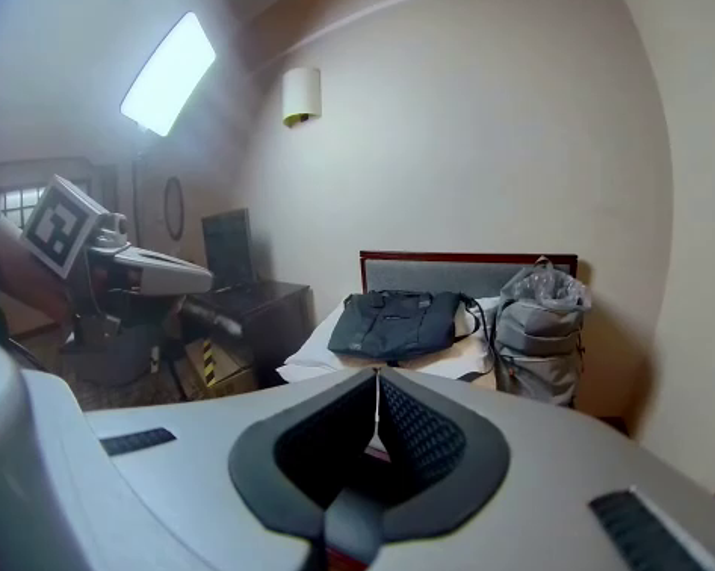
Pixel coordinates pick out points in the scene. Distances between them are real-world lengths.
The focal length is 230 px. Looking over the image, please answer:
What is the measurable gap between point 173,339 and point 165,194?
197.1 centimetres

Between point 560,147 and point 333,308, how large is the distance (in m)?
1.293

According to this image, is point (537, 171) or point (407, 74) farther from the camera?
point (407, 74)

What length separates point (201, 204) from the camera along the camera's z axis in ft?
6.268

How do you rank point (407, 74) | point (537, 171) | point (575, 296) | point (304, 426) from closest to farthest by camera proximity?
point (304, 426) → point (575, 296) → point (537, 171) → point (407, 74)

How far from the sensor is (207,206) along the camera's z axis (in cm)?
185.2

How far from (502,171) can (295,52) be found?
4.558 feet

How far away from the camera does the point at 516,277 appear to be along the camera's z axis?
66.8cm

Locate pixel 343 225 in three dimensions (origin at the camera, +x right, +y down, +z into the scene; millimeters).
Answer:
(-70, -293, 1096)

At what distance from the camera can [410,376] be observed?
0.334 ft

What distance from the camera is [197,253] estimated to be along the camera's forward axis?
2.192 metres

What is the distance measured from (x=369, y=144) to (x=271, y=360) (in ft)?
4.063

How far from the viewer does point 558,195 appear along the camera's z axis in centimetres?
59.7

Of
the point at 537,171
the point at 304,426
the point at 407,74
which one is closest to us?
the point at 304,426

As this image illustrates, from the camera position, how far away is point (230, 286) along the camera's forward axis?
136.9cm

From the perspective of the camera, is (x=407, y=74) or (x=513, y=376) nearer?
(x=513, y=376)

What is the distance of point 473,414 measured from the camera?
2.60 inches

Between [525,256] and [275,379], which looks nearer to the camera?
[525,256]

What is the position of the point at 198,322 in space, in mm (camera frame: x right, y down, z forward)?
(-1020, 260, 1331)

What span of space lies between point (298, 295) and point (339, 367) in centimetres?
59.9

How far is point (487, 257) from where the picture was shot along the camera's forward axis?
0.780m

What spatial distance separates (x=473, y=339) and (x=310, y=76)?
1.422 m

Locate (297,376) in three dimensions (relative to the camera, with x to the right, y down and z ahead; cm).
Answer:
(-23.8, 36.3, 87.8)
